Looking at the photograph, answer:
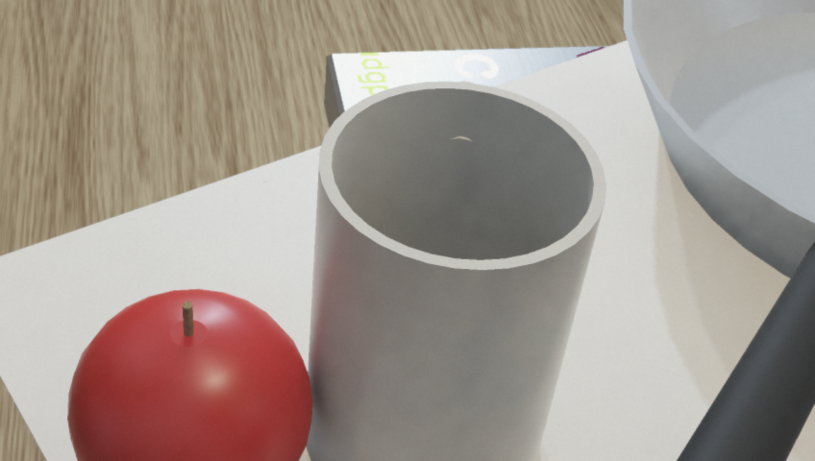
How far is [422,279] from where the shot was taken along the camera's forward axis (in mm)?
277

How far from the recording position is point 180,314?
314mm

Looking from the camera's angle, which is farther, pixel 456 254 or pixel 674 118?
pixel 674 118

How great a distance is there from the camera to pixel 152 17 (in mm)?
1828

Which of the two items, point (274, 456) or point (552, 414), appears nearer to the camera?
point (274, 456)

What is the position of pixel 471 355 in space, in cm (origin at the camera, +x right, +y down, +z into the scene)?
(1.5, 2.9, 29.3)

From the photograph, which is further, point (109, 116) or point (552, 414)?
point (109, 116)

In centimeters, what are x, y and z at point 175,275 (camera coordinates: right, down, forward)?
(-7.5, 1.4, 40.4)

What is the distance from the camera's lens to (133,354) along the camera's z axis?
1.003 feet

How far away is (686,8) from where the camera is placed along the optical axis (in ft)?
1.679

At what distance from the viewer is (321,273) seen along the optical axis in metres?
0.305

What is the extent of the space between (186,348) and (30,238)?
1.234 meters

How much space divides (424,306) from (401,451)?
5.4 centimetres

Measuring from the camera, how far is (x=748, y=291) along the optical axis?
422 mm

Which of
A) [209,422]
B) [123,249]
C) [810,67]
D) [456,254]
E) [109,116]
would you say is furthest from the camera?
[109,116]

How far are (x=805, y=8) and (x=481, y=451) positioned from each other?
0.315 metres

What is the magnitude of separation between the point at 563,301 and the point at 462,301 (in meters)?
0.030

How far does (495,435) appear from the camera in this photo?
318 millimetres

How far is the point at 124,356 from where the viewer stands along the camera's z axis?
306 mm

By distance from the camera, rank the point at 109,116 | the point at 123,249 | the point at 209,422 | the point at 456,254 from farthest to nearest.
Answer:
the point at 109,116
the point at 123,249
the point at 456,254
the point at 209,422

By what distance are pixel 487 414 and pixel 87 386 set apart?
3.89 inches

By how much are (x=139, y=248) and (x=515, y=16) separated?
5.123ft

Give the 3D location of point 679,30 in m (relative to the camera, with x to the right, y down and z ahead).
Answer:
(0.110, -0.081, 0.508)
